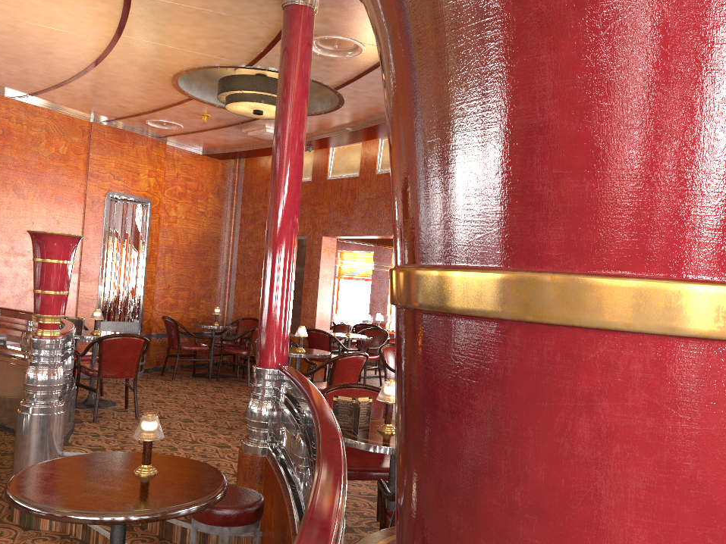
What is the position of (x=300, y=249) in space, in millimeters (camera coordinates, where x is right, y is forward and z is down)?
(-893, 9648, -320)

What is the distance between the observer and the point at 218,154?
9756 mm

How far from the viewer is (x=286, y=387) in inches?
155

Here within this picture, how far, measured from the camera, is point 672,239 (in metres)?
0.26

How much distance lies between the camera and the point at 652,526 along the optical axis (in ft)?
0.86

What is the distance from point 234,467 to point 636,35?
16.5ft

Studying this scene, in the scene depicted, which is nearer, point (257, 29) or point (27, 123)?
point (257, 29)

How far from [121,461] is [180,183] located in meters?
7.12

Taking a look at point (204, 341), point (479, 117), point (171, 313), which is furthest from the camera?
point (204, 341)

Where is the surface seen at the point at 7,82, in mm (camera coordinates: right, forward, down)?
(-3647, 6887, -1939)

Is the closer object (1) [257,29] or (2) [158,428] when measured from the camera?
(2) [158,428]

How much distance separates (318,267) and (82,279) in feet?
9.95

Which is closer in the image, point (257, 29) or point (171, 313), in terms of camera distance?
point (257, 29)

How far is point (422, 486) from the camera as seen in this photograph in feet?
1.10

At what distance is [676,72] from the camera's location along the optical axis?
250mm

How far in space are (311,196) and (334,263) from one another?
3.28ft

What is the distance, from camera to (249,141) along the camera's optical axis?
8.91 m

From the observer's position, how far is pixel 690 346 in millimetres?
255

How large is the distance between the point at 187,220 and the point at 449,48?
9771 mm

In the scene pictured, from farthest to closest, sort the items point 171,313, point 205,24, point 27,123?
point 171,313, point 27,123, point 205,24

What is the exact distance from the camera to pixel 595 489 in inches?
10.6

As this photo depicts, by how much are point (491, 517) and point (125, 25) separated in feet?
17.7

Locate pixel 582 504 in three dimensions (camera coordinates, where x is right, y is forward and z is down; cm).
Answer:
(9, 27, 9)
